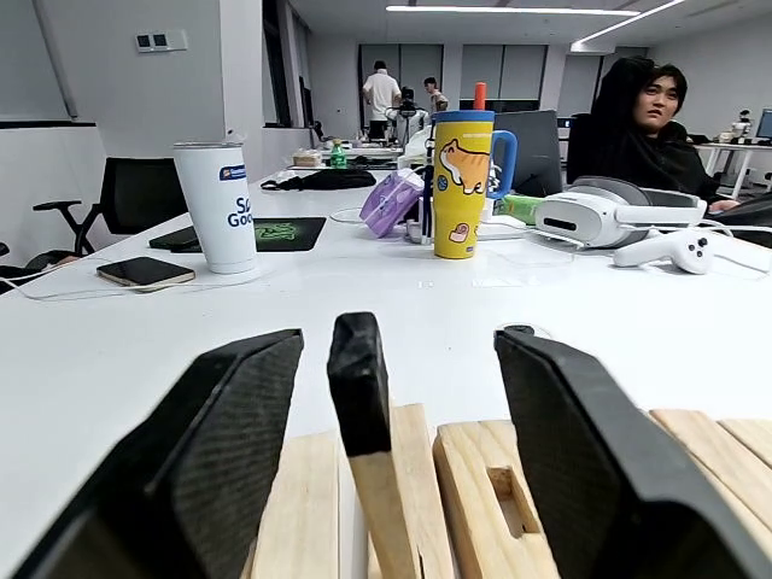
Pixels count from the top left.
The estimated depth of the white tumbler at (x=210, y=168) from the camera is 0.457 m.
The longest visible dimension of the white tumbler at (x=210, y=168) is 0.166 m.
